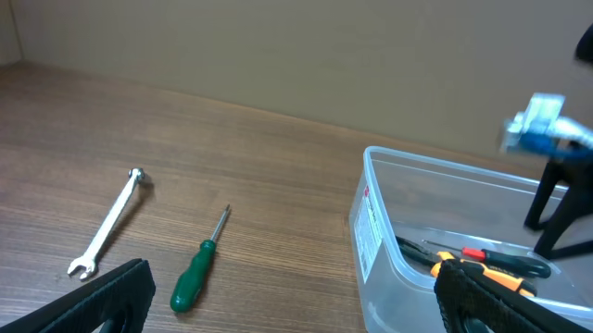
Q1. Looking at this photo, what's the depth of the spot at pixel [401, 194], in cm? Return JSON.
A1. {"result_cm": 36.7}

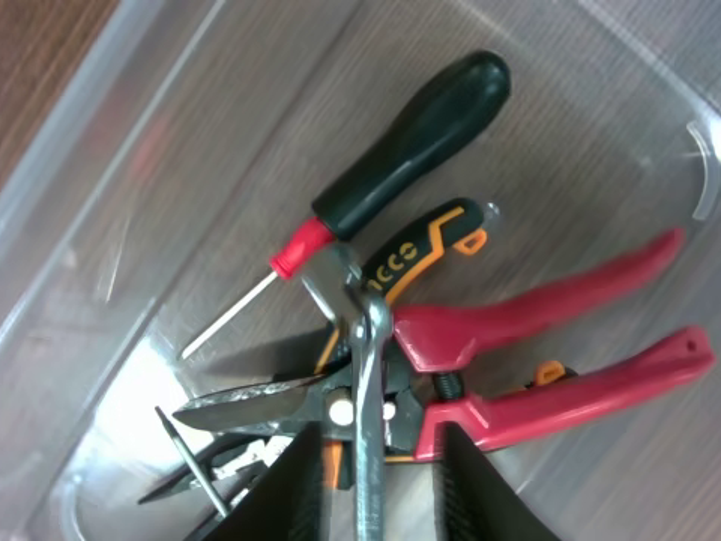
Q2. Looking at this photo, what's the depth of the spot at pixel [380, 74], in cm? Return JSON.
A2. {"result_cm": 16.8}

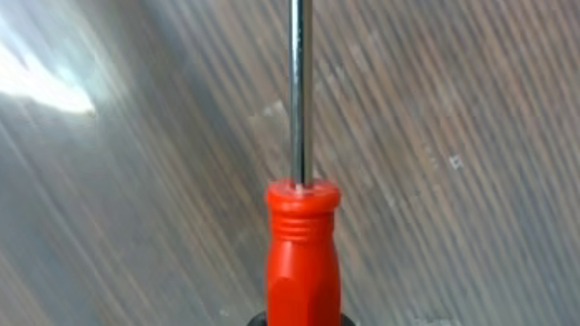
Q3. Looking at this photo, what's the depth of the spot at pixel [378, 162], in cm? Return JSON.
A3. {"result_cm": 12.9}

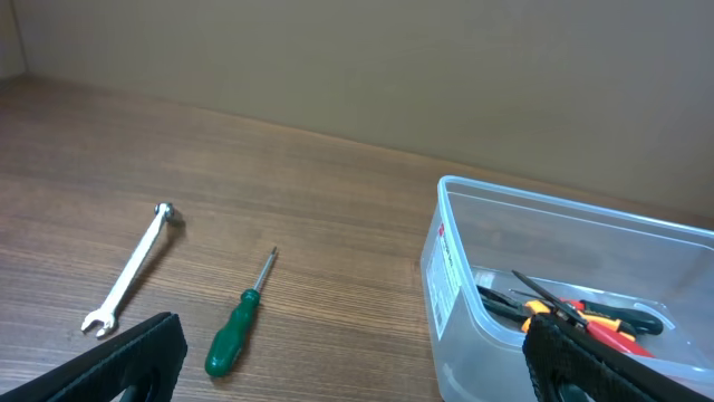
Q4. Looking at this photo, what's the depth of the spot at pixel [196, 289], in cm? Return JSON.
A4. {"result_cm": 29.7}

